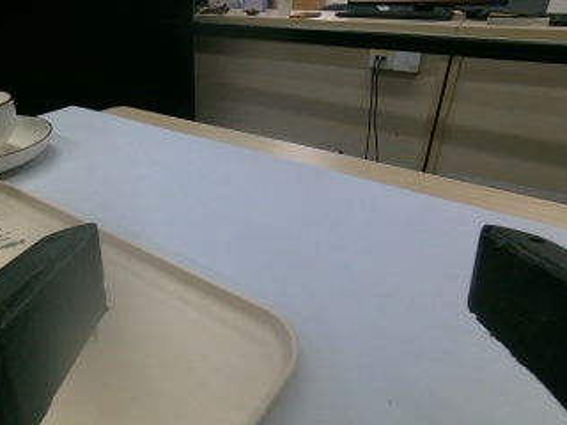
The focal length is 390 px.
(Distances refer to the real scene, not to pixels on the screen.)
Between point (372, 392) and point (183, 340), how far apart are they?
109 millimetres

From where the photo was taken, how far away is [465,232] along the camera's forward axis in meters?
0.344

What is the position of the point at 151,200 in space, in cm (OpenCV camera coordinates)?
(-13.1, -1.1, 37.2)

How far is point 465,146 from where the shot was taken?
4.734ft

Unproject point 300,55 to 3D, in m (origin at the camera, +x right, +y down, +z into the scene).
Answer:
(0.064, -0.623, 1.537)

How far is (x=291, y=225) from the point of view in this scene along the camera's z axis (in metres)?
0.343

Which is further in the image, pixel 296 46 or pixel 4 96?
pixel 296 46

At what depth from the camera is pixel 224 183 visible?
41.0 cm

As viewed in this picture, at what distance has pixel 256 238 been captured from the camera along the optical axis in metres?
0.324

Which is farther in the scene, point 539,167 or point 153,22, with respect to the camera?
point 539,167

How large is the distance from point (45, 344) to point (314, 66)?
5.222 feet

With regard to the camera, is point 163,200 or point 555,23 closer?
point 163,200

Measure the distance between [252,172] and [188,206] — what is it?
0.312ft

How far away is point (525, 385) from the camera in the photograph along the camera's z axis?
0.708ft

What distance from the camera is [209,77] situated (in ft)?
5.820

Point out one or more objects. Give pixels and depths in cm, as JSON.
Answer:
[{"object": "table", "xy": [337, 239], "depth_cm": 32.7}]

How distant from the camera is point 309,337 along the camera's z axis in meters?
0.236

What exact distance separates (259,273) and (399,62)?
1.290 metres
